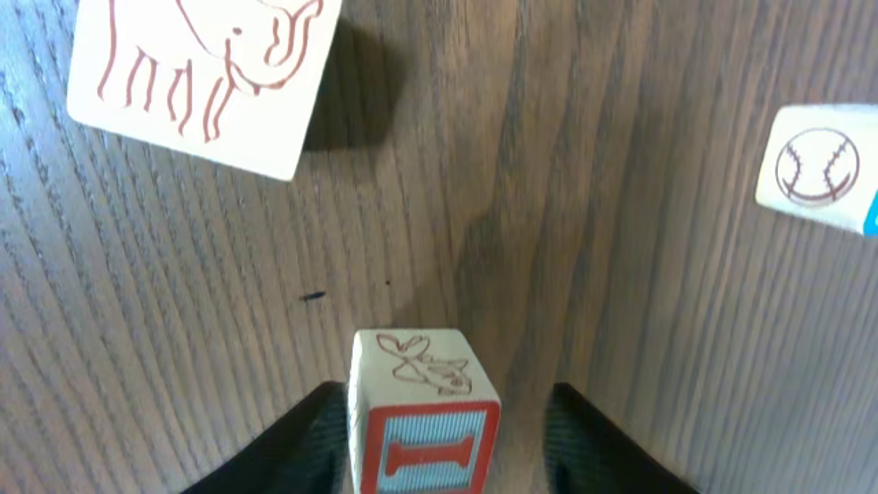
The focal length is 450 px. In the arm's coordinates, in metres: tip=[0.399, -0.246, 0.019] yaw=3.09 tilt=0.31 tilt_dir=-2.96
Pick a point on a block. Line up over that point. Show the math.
Block: at (818, 173)
Where the gripper would land: (437, 405)
Error right in the picture ≈ 0.108 m
Error up in the picture ≈ 0.042 m
Picture right, in the arm's axes = (cos(yaw), sin(yaw)) = (cos(3.09), sin(3.09)) = (-0.999, 0.052)
Picture up, in the arm's axes = (-sin(yaw), cos(yaw)) = (-0.052, -0.999)
Move = error right * picture right + error up * picture up = 0.108 * (-0.999, 0.052) + 0.042 * (-0.052, -0.999) = (-0.110, -0.036) m
Target = tip + move = (0.399, -0.246) + (-0.110, -0.036) = (0.289, -0.282) m
Distance to move = sqrt((-0.110)^2 + (-0.036)^2) = 0.116 m
Lined up before moving (within 0.02 m)? 0.116 >= 0.02, so no
